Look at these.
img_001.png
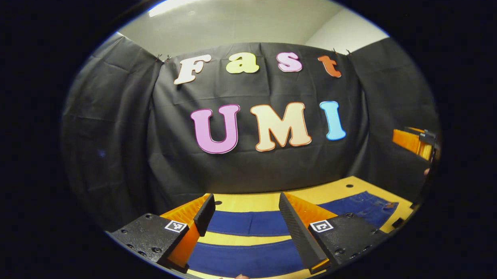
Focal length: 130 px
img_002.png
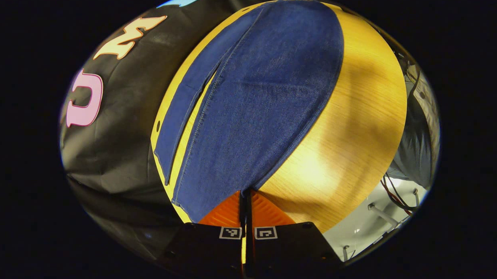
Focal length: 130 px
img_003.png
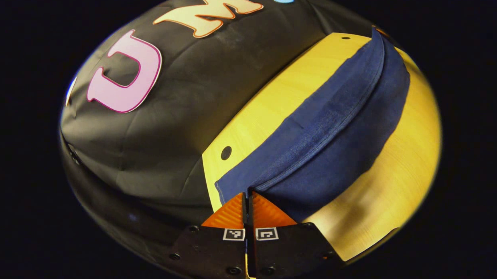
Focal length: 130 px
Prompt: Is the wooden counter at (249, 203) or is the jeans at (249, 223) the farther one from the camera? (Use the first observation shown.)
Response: The wooden counter.

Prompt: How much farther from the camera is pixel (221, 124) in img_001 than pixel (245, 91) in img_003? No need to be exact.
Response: 268 mm.

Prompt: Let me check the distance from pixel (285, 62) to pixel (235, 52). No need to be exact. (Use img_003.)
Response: 243 mm.

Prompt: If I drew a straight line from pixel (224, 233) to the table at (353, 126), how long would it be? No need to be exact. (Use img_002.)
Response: 146 mm.

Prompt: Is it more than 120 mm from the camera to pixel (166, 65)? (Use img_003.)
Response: Yes.

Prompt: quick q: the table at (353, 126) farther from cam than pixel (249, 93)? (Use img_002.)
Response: No.

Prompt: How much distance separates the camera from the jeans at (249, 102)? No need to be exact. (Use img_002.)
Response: 172 mm.

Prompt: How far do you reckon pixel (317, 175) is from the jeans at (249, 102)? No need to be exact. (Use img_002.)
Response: 135 mm.

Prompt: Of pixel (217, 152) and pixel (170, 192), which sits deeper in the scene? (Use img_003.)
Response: Pixel (170, 192).

